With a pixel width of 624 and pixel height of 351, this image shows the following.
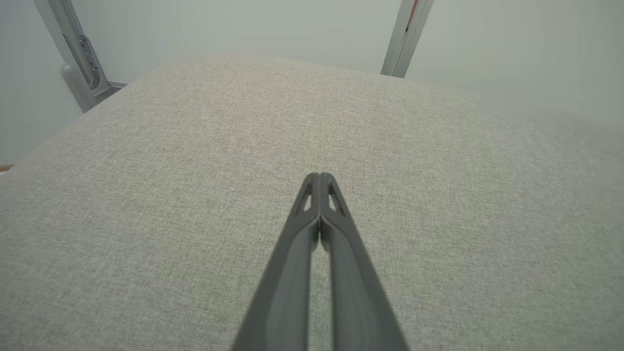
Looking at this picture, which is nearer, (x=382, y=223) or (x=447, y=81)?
(x=382, y=223)

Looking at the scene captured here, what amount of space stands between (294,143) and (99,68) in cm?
98.5

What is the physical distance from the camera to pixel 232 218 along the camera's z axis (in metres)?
0.173

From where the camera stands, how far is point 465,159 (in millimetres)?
243

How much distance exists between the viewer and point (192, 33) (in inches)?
27.54

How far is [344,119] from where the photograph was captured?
0.271 meters

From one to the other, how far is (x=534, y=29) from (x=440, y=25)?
23.4 centimetres

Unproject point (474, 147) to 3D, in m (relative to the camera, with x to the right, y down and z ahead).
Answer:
(0.178, -0.021, 0.259)

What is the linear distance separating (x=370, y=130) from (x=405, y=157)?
4.9 cm

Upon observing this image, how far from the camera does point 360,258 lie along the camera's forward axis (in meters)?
0.065

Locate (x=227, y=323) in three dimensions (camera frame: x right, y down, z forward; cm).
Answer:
(-4.8, 8.9, 13.2)

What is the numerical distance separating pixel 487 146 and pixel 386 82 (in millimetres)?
179

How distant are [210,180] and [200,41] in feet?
2.293

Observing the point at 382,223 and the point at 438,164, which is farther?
the point at 438,164

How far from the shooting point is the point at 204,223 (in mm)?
169

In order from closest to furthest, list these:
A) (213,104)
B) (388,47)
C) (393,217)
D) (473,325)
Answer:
(473,325), (393,217), (213,104), (388,47)

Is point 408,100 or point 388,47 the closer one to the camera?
point 408,100

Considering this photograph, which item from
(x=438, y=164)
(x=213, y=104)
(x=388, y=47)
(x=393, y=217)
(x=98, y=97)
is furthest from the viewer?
(x=98, y=97)

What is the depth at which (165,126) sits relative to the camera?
0.787ft

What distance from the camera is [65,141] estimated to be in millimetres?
223

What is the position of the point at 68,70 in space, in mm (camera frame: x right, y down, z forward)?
(-595, -236, 552)

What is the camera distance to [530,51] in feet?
1.999

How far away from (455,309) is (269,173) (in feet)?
0.534
